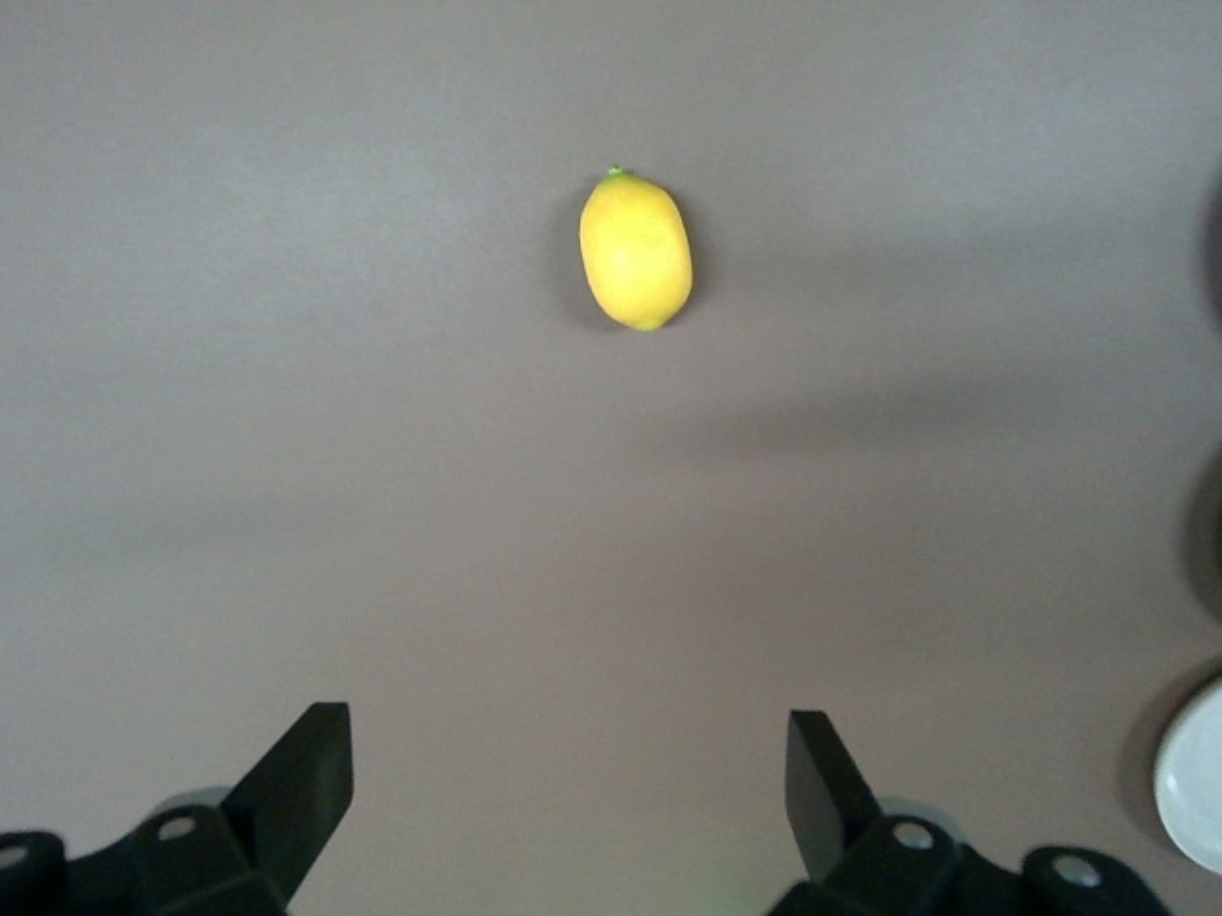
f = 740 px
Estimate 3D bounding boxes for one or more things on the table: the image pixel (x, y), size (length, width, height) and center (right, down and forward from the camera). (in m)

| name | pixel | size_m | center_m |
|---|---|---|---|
| yellow lemon | [634, 245] | [0.085, 0.059, 0.052] | [0.015, -0.121, 0.434] |

